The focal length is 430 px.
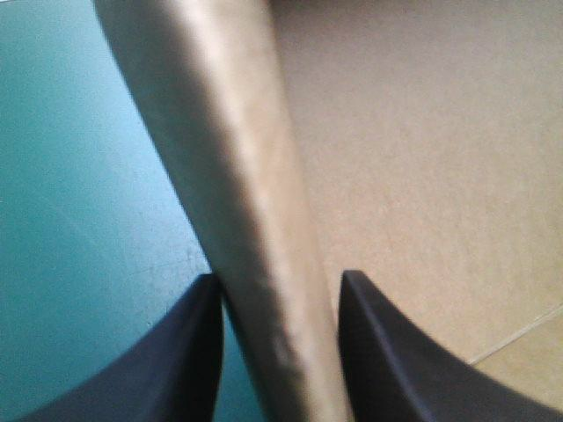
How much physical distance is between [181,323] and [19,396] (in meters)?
0.324

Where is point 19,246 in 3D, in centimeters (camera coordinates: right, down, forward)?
(-21.8, 4.9, 37.1)

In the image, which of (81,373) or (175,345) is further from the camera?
(81,373)

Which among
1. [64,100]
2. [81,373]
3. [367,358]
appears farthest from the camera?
[64,100]

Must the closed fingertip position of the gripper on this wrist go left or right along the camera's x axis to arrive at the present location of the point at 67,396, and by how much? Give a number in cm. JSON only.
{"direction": "left", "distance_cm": 3.3}

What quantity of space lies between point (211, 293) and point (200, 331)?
15 millimetres

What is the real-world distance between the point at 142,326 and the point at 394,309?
0.311 metres

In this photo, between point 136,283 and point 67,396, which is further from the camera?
point 136,283

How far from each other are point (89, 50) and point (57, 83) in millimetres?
49

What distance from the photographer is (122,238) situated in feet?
1.265

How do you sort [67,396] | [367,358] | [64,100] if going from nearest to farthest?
[67,396] < [367,358] < [64,100]

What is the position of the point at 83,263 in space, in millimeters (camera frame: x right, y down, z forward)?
(-166, 63, 373)

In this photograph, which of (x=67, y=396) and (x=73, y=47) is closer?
(x=67, y=396)

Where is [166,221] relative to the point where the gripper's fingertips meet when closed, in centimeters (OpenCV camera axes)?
(-10.3, -0.2, 27.7)

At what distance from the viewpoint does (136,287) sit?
1.217 ft

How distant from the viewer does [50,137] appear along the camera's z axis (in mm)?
413

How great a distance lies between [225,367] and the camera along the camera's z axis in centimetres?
35.5

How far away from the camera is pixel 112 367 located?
7.5 cm

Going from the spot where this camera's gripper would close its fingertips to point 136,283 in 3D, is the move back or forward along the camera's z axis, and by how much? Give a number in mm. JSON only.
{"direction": "forward", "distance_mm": 252}

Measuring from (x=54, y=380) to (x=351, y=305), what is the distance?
0.324 m

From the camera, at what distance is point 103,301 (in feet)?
1.191

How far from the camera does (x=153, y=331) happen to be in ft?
0.283

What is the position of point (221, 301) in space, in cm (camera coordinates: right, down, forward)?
(-1.4, 2.8, 10.9)

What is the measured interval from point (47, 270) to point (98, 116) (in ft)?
0.504

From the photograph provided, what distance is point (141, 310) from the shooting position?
0.364m

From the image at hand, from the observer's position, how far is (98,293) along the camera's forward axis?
0.365 metres

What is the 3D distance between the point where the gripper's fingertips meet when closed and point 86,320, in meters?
0.293
